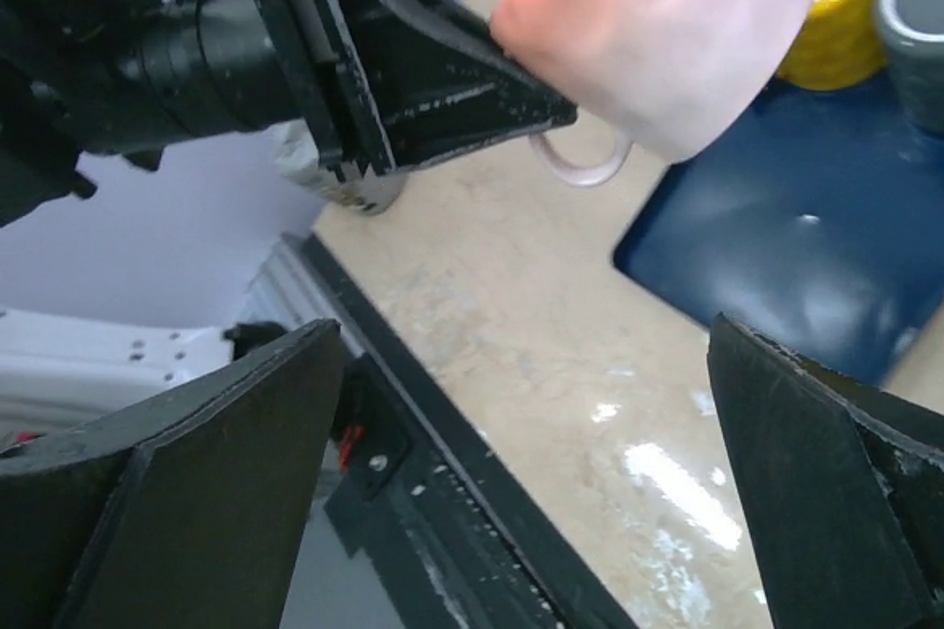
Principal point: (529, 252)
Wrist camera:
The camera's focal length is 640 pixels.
Prompt: Give the vector from the gripper fingertips to the pink mug in cm, in the camera frame with x forward, y left, z up.
Response: (5.4, -4.1, 9.8)

